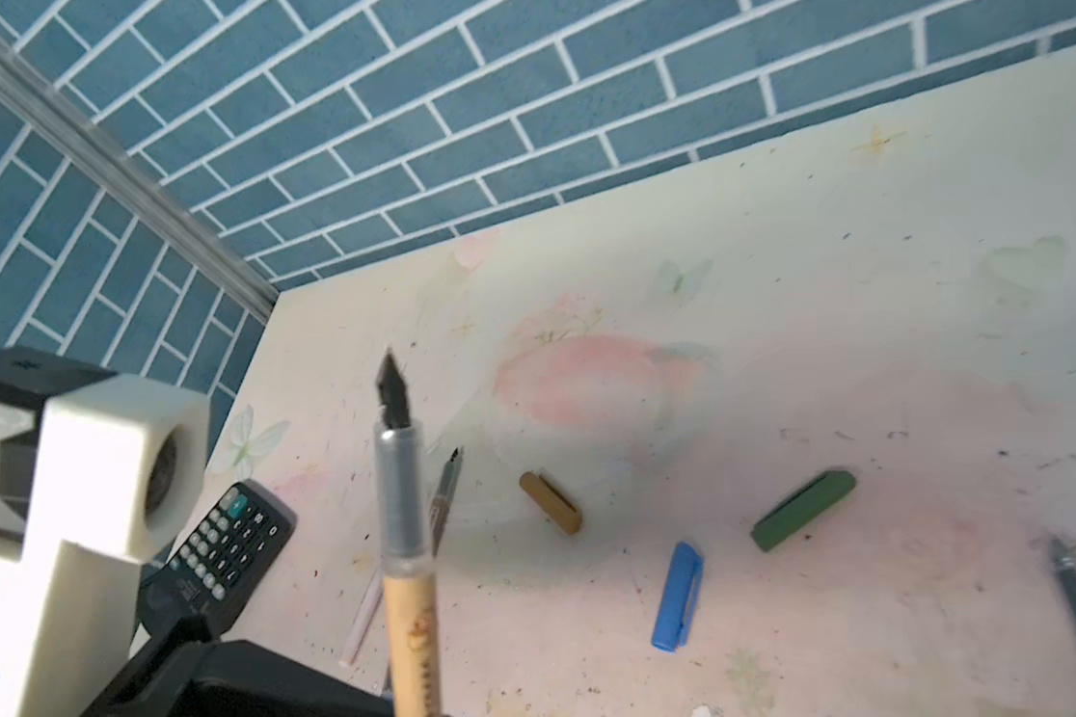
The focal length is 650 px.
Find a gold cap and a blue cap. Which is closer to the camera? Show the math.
Gold cap: at (551, 502), depth ≈ 44.1 cm
Blue cap: at (679, 596), depth ≈ 36.6 cm
Comparison: 36.6 < 44.1
Answer: blue cap
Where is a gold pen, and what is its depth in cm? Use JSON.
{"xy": [414, 647], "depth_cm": 13.4}
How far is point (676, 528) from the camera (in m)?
0.395
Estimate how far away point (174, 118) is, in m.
0.650
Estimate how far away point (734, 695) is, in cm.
33.7
